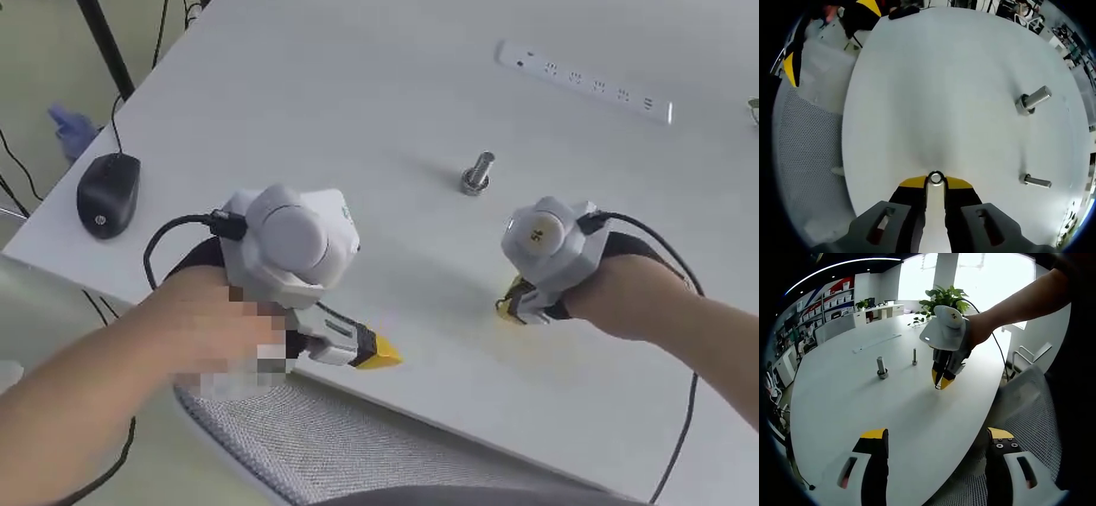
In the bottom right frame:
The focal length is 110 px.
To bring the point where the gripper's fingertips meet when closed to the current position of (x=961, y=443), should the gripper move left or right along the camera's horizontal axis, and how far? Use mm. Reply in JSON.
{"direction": "right", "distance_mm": 55}

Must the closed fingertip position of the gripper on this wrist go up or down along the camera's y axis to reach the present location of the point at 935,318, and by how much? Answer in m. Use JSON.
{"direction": "up", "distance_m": 0.160}

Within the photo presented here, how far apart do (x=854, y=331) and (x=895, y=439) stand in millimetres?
934

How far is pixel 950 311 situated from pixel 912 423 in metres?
0.222

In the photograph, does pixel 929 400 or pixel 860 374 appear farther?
pixel 860 374

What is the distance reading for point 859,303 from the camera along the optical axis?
1848 mm

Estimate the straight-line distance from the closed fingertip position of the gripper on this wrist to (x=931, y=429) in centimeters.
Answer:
11.5

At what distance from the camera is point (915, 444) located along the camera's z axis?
0.636 ft

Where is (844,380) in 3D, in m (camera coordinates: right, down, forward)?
(-0.305, -0.004, 0.290)

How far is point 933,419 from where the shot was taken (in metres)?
0.241

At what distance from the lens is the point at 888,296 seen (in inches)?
127.61

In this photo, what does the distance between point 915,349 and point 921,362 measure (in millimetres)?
60

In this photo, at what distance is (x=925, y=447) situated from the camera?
19.2 centimetres

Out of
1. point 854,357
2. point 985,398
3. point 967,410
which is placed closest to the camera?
point 967,410

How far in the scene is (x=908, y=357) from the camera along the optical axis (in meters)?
0.417

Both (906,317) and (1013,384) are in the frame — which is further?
(906,317)

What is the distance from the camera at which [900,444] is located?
7.44 inches

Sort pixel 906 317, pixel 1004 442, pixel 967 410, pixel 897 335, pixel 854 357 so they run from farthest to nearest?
pixel 906 317
pixel 897 335
pixel 854 357
pixel 967 410
pixel 1004 442

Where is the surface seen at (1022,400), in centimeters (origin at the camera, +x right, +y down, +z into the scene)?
(22.5, 4.6, 21.4)

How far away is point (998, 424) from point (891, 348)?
19.74 inches

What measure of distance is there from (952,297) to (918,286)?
303.0 cm

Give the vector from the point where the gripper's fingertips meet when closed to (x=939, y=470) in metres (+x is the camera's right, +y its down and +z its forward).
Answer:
(0.006, 0.105, 0.042)

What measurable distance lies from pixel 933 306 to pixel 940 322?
2.417 ft

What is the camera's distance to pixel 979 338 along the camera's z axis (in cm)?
20.1

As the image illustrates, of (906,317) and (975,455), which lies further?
(906,317)

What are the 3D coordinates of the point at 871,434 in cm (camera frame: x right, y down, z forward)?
(-5.9, 5.0, 8.6)

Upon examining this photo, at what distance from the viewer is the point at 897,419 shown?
0.229 m
